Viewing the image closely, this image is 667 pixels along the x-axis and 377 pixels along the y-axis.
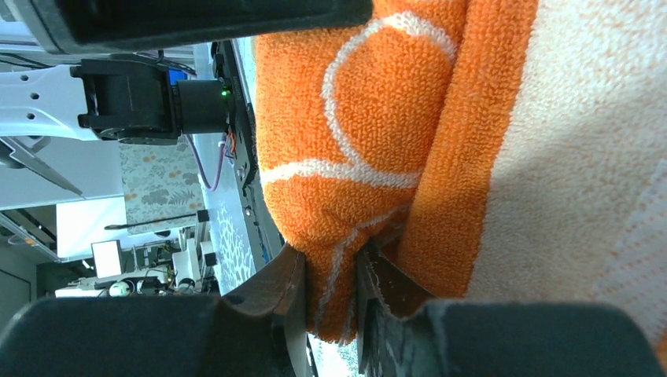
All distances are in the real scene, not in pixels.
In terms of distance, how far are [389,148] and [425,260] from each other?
1.56 inches

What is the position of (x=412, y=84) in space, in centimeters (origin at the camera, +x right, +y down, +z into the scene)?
(2.0, -2.8, 8.8)

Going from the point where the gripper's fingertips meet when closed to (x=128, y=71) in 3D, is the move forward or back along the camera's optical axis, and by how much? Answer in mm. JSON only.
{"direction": "forward", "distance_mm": 181}

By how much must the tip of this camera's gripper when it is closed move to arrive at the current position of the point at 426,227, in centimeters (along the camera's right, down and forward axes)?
(2.9, -0.6, -4.3)

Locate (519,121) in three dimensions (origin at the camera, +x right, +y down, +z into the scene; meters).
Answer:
(0.047, -0.019, 0.088)

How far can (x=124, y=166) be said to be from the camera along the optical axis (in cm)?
202.3

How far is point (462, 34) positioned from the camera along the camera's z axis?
0.086 metres

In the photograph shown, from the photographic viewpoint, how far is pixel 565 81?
0.258ft

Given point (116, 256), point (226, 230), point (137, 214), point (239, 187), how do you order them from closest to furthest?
1. point (239, 187)
2. point (226, 230)
3. point (137, 214)
4. point (116, 256)

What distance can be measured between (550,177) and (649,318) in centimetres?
3.9

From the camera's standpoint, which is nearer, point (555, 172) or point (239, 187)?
point (555, 172)

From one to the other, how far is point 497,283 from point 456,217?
0.076 ft

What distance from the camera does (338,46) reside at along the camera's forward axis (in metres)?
0.093

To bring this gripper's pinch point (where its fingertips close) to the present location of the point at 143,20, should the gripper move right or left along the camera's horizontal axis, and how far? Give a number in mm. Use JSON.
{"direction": "left", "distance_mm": 49}

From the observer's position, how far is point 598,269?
0.084m

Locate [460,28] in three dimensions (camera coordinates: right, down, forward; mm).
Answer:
(31, -41, 85)

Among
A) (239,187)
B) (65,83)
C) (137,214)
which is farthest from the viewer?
(137,214)

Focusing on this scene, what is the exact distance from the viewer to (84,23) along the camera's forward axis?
0.083 metres

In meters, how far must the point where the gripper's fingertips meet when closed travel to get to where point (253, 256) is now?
0.301

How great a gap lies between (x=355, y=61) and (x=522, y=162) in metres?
0.052

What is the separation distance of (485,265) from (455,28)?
0.221 feet

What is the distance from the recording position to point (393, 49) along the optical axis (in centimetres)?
8.7

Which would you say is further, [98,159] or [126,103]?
[98,159]

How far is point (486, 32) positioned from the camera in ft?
0.271

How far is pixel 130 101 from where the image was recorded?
0.330 m

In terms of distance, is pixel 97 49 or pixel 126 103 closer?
pixel 97 49

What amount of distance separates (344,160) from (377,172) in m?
0.010
